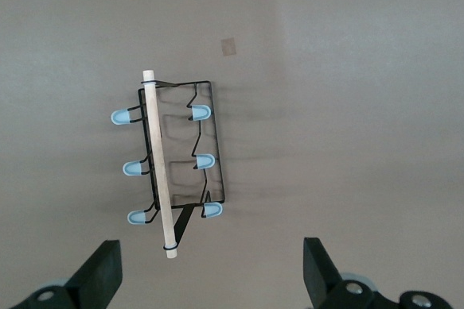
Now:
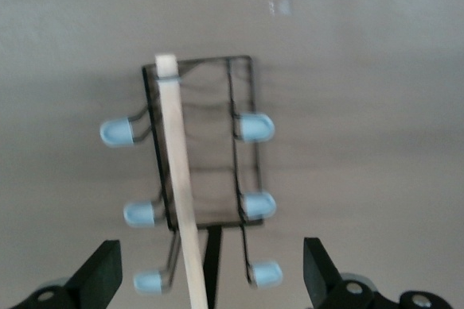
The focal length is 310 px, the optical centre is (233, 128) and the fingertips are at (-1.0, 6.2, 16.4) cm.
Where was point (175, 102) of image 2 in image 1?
[152, 94]
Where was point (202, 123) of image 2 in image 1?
[179, 127]
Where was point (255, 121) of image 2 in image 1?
[200, 109]
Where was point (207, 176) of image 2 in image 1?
[183, 167]
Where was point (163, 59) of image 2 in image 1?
[146, 72]
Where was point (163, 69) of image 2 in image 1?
[146, 77]
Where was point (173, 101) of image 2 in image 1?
[151, 93]
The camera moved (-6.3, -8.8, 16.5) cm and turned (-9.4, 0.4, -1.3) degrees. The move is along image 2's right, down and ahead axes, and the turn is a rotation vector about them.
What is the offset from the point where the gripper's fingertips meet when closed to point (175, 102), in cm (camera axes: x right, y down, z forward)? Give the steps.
In image 1: (152, 94)
Lens distortion: small
With the camera's turn undone = (152, 94) rotated by (9.4, -0.4, 1.3) degrees = (148, 39)
Parallax in y = 39 - 102 = -63 px
Pixels from centre = 39 - 128 = -89 px
Depth = (focal length * move down - pixels from centre * move ahead) / parallax = (310 * (-8.8) - (-89) * 16.5) / (-63) = (-2728 - (-1468.5)) / (-63) = -1259.5 / (-63) = 20.0 cm
Right of the camera = (x - centre x) * depth / focal length = (175 - 233) * 20.0 / 310 = -3.7 cm
Down from the camera = (y - centre y) * depth / focal length = (102 - 128) * 20.0 / 310 = -1.7 cm
From the fingertips = (right, down, depth) - fingertips = (-3.7, -1.7, 20.0) - (-1.0, 6.2, 16.4) = (-2.7, -7.9, 3.6) cm
If I closed now, would that point be between the fingertips? no
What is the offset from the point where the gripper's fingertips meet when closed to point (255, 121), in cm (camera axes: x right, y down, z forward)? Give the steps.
In image 1: (200, 109)
Lens distortion: small
With the camera's turn undone = (200, 109) rotated by (9.4, -0.4, 1.3) degrees = (198, 56)
Parallax in y = 56 - 121 = -65 px
Pixels from centre = 56 - 128 = -72 px
Depth = (focal length * move down - pixels from centre * move ahead) / parallax = (310 * (-8.8) - (-72) * 16.5) / (-65) = (-2728 - (-1188)) / (-65) = -1540 / (-65) = 23.7 cm
Right of the camera = (x - centre x) * depth / focal length = (255 - 233) * 23.7 / 310 = 1.7 cm
Down from the camera = (y - centre y) * depth / focal length = (121 - 128) * 23.7 / 310 = -0.5 cm
From the fingertips = (right, down, depth) - fingertips = (1.7, -0.5, 23.7) - (-1.0, 6.2, 16.4) = (2.7, -6.7, 7.3) cm
If I closed now, would that point be between the fingertips? no
